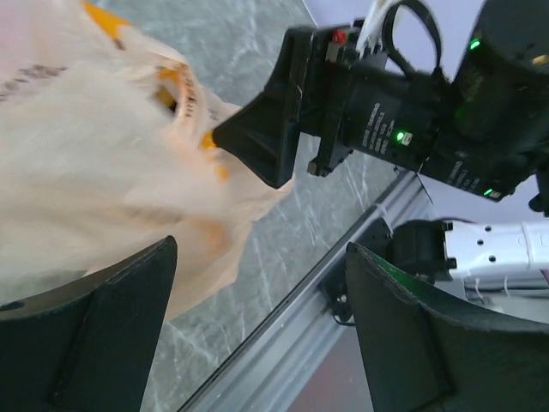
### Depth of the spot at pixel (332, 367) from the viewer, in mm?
452 mm

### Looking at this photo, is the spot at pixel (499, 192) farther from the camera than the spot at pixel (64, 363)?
yes

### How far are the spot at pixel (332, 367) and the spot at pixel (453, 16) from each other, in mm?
579 mm

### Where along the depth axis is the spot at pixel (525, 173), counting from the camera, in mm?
179 mm

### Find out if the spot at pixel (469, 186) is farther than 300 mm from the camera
no

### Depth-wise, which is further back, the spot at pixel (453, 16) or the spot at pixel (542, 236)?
the spot at pixel (453, 16)

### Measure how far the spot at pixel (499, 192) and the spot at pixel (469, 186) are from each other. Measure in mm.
16 mm

